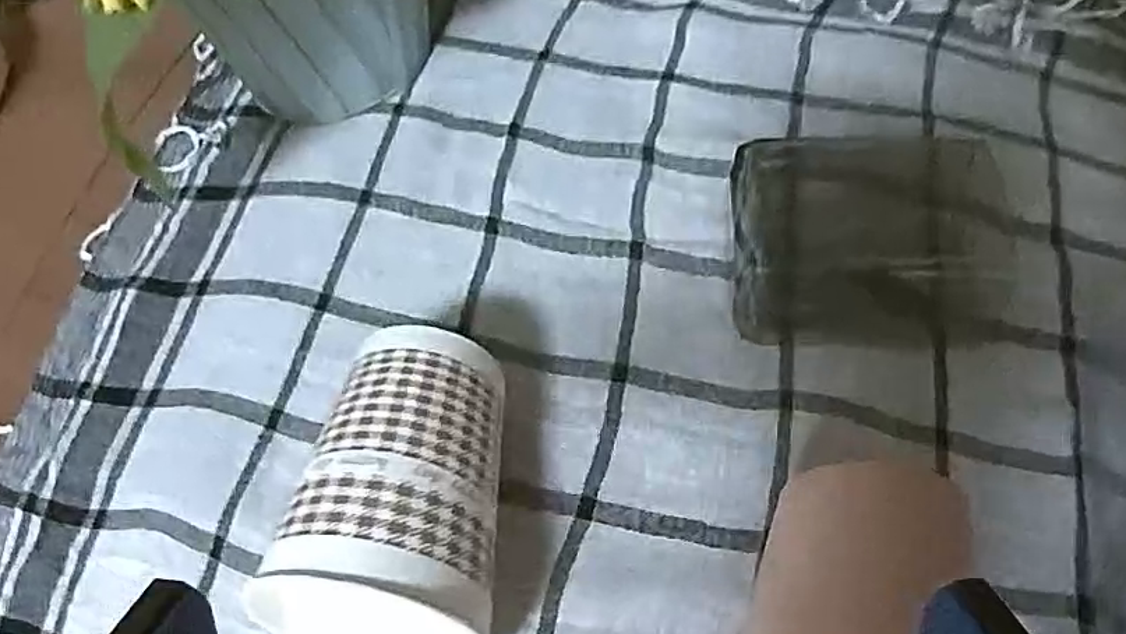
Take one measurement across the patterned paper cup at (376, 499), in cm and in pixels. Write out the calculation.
Actual size ≈ 5.7 cm
Edge pixels: (293, 496), (495, 505)
Apparent size = √((495 − 293)² + (505 − 496)²) = 202 px
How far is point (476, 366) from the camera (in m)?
0.263
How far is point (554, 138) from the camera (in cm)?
36.6
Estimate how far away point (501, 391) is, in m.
0.277
